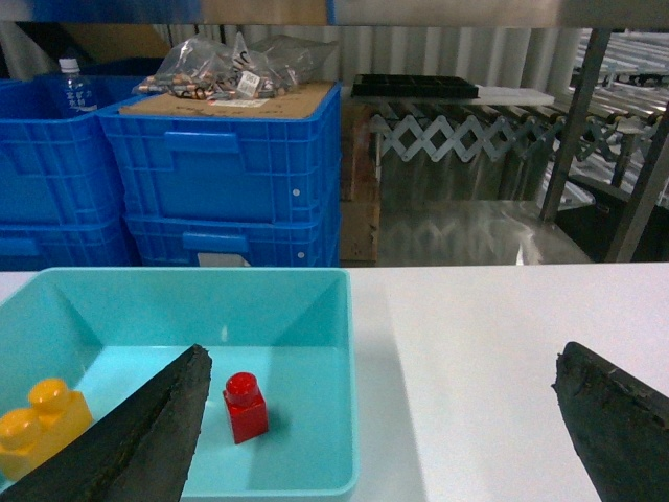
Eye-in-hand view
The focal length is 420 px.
Shifting my gaze from the folding metal lattice to the red block at pixel 244,409 in this shot, do my eyes move right or left?
Answer:
left
Horizontally in the camera view, the space between the red block at pixel 244,409 and the folding metal lattice lies on which side of the red block at pixel 244,409, left or right?
Answer:
right
At a constant speed, which of the folding metal lattice or the red block at pixel 244,409 would the camera reach sooner if heading straight for it?
Answer:
the red block
Someone ordered these by distance from the lens, farthest first: the folding metal lattice, then the red block at pixel 244,409. Is that wrong or correct?
Answer:
correct
